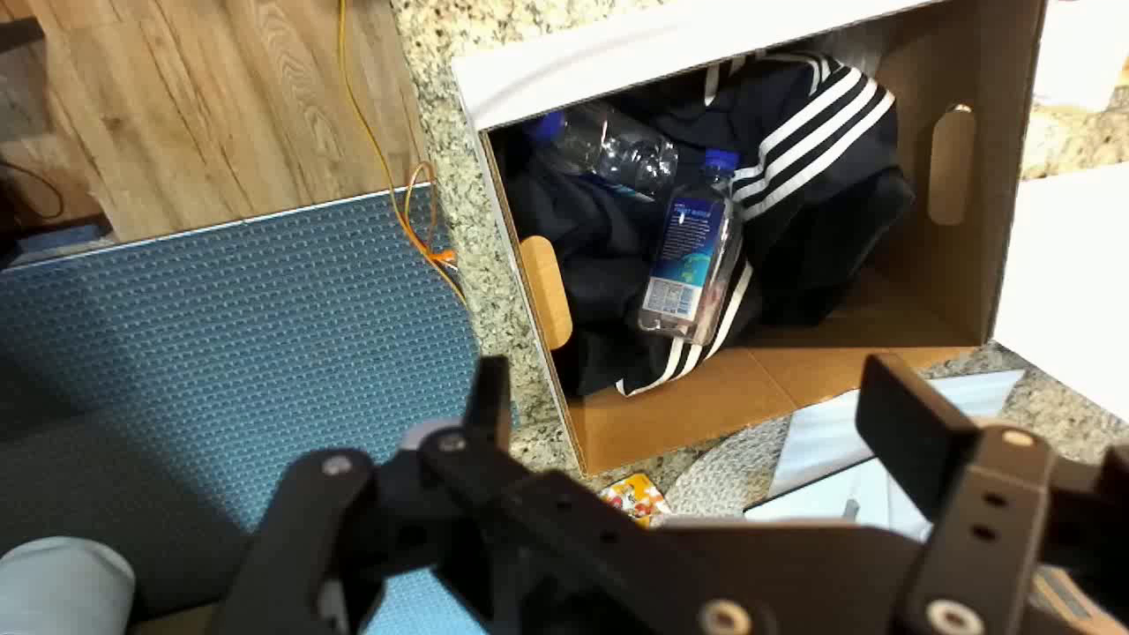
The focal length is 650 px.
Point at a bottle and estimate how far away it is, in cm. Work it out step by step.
Pixel: (699, 245)
Opposite edges: (674, 337), (726, 152)
Apparent span = √((726 − 674)² + (337 − 152)²) = 192 px
True span ≈ 16.3 cm
Depth = focal length × true span ÷ apparent span = 650 × 16.3 ÷ 192 = 55.2 cm
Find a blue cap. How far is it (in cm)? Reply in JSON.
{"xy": [719, 157], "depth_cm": 54.7}
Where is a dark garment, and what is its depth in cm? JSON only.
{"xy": [797, 113], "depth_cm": 50.9}
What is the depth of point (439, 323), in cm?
154.0
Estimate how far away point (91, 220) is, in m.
1.318
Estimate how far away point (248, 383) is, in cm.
149.9
